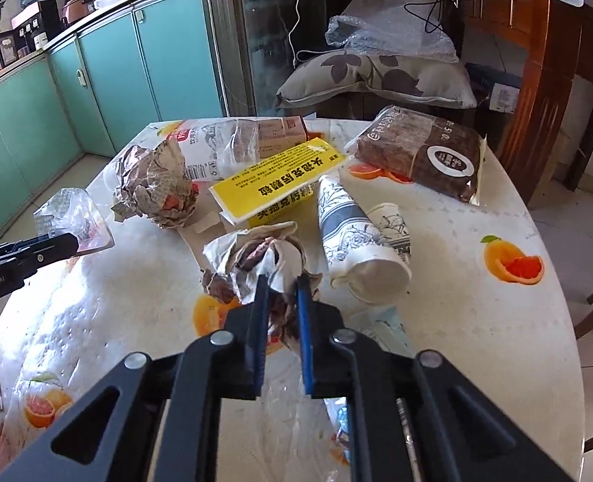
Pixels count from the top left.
<question>Locate the round table with one point.</question>
<answer>[468, 313]</answer>
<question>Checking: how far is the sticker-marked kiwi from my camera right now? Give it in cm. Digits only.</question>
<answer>not in the image</answer>
<question>What distance separates point [76, 59] from the brown packaged loaf at [422, 151]? Give it in cm. Digits only.</question>
<answer>139.7</answer>
<question>Give a pixel on a crumpled newspaper ball, and its distance along the optical axis in cm.</question>
<answer>[256, 261], 12.5 cm</answer>
